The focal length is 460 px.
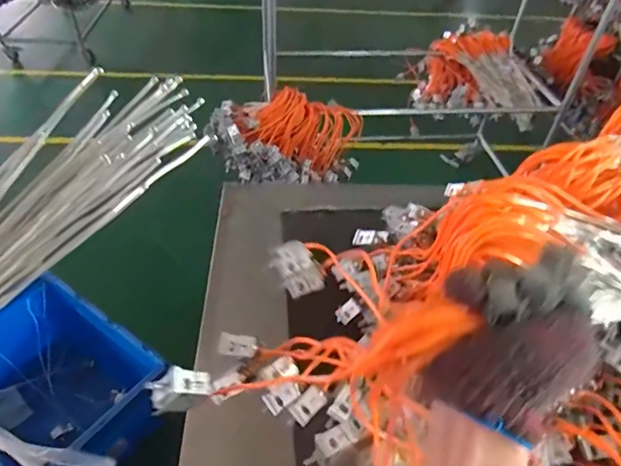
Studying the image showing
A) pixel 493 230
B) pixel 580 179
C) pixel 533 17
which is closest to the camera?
pixel 493 230

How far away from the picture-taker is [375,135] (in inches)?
81.79

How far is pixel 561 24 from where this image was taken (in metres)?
2.248

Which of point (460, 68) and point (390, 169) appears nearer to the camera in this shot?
point (460, 68)

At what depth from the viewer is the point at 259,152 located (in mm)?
1430

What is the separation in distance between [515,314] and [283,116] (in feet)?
4.222

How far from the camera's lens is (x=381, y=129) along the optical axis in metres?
2.077

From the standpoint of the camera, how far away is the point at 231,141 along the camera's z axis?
1.429 metres

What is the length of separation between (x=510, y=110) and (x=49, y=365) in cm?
183.6

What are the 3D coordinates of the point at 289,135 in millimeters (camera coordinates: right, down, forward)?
(-71, -319, 1513)

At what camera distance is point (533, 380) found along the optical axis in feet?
0.908

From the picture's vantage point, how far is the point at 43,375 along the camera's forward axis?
133.1cm

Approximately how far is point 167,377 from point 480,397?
282mm

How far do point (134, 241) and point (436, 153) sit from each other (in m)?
1.464

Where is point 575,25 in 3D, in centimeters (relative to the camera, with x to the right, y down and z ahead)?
(127.0, -99.1, 220.4)

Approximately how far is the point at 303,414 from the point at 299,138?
1.141 m

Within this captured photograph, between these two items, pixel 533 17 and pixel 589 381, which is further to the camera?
pixel 533 17

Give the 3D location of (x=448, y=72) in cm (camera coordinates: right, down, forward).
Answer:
(60.4, -70.3, 201.8)

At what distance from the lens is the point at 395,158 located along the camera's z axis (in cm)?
224.5

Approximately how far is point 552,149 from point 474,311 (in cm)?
42.2

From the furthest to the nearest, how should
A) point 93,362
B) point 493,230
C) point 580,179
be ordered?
point 93,362 > point 580,179 > point 493,230

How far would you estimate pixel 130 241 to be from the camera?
1.752 metres

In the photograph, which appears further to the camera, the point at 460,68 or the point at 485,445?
the point at 460,68
